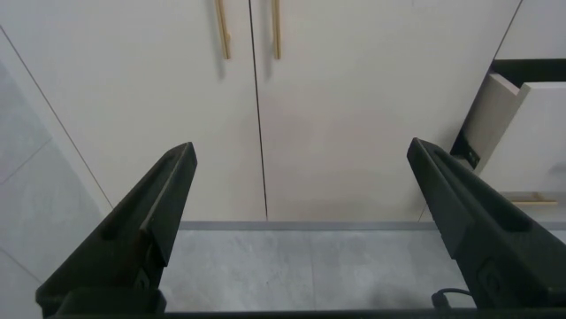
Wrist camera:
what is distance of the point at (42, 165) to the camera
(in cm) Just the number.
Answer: 55.2
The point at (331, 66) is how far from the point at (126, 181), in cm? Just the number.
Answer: 50.2
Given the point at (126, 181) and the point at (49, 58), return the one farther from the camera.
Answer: point at (126, 181)
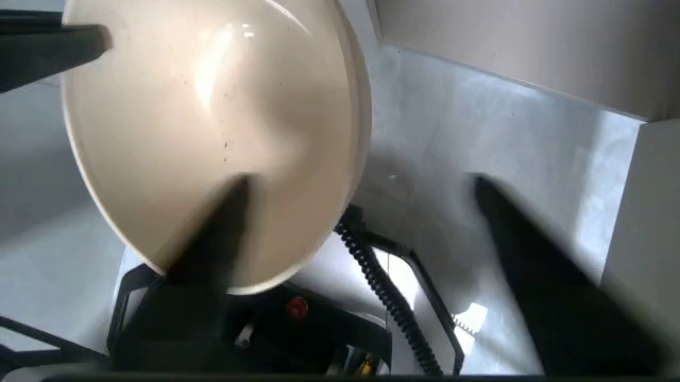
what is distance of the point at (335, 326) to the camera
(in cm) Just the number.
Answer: 49.3
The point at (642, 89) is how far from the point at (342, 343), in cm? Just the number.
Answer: 54.0
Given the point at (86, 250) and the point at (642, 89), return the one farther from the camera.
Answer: point at (86, 250)
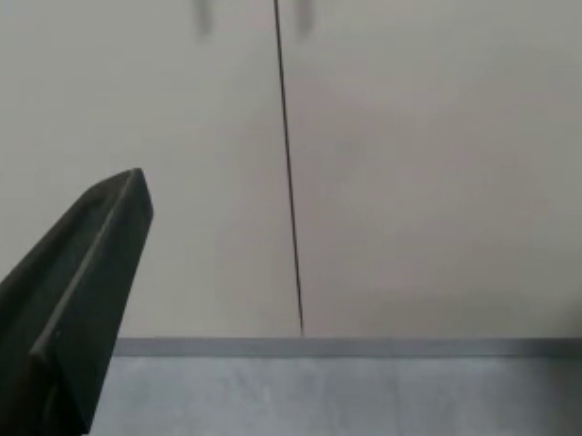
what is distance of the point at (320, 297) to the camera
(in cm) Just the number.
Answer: 67.9
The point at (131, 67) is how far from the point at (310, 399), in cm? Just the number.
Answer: 49.7
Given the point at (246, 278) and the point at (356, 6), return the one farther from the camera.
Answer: point at (246, 278)
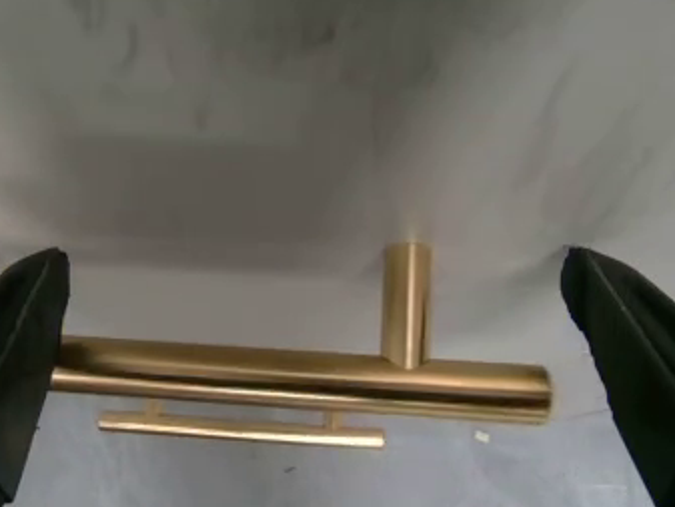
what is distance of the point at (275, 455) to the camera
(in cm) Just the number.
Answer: 51.2
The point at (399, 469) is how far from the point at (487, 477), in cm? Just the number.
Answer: 6.9
